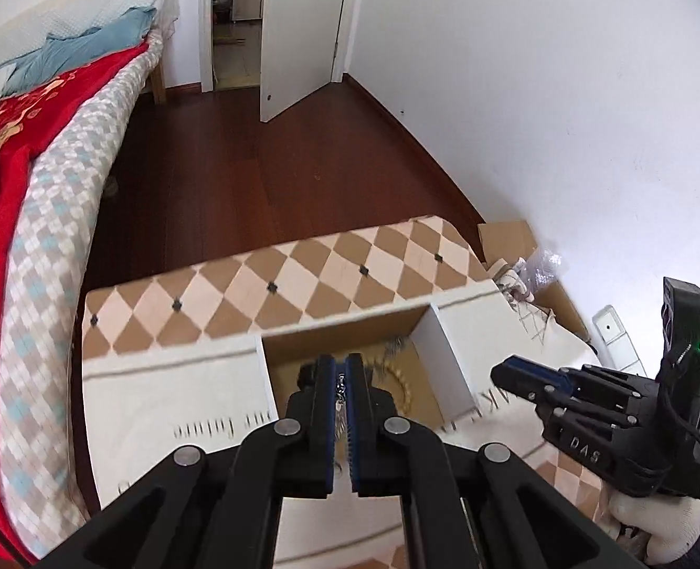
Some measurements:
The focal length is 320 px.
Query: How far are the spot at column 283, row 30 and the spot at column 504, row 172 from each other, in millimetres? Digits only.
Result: 1163
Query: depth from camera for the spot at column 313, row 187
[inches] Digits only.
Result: 47.0
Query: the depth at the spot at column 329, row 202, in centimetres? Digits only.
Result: 115.5
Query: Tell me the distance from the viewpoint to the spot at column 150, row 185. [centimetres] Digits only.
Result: 107.8
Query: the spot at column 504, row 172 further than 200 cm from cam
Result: No.
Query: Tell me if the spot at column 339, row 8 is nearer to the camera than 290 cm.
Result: Yes.
